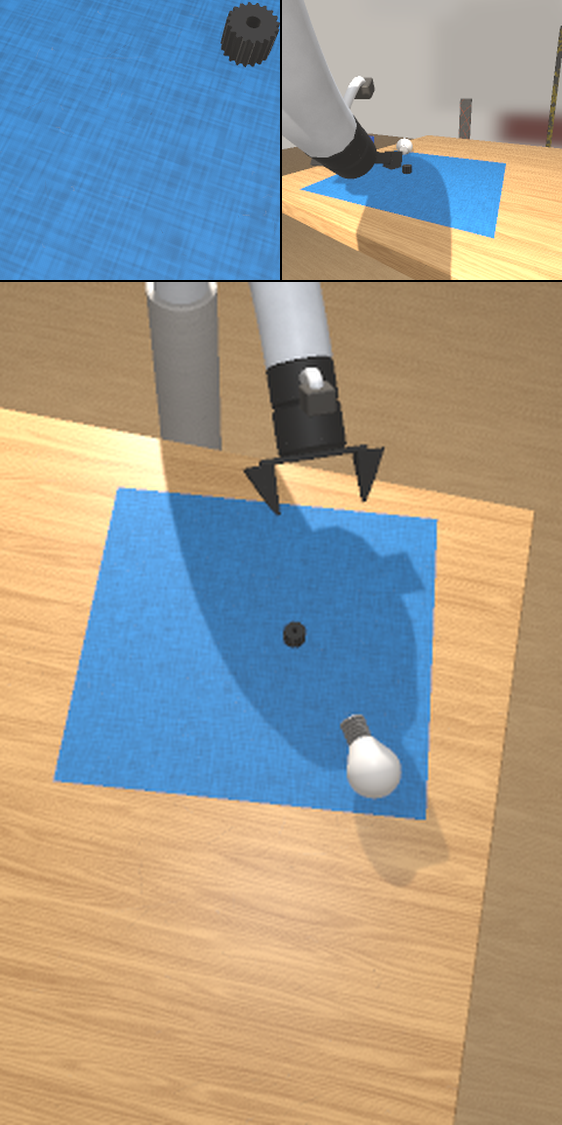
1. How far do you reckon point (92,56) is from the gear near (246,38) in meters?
Somewhere around 0.070 metres.
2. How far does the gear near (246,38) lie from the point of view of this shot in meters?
It's about 0.203 metres away.
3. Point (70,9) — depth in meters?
That's 0.232 metres.
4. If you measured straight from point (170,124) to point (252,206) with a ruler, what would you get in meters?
Approximately 0.047 metres.
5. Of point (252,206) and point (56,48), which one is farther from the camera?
point (56,48)
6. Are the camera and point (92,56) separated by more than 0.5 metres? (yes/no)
No
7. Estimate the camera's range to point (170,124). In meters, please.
Around 0.204 metres.
